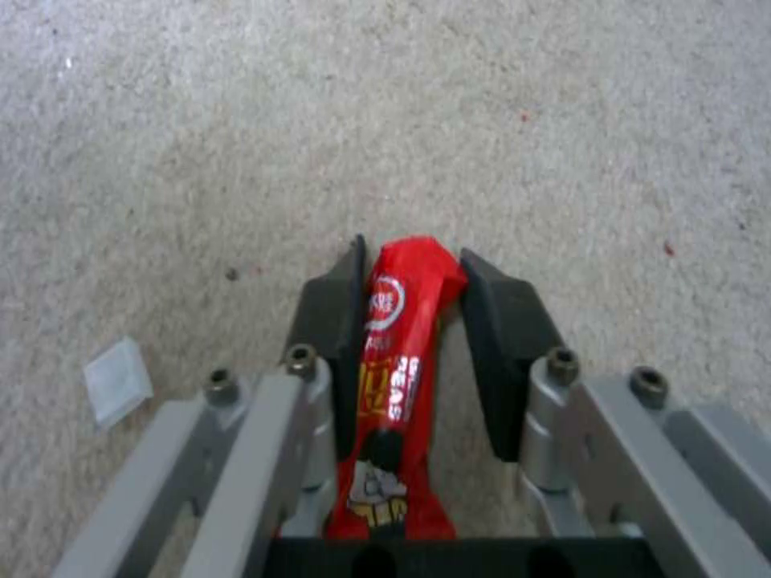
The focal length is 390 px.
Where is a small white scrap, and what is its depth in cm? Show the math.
Location: (118, 388)
Opposite edges: (97, 357), (135, 408)
Size in pixels = √((135 - 97)² + (408 - 357)²) = 64 px
True size ≈ 1.7 cm
Depth = focal length · true size / size in pixels = 390 · 1.7 / 64 = 10.4 cm
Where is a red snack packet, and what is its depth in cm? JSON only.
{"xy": [405, 320], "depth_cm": 10.3}
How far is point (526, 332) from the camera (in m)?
0.088
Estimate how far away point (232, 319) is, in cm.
12.2
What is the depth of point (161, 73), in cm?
14.7
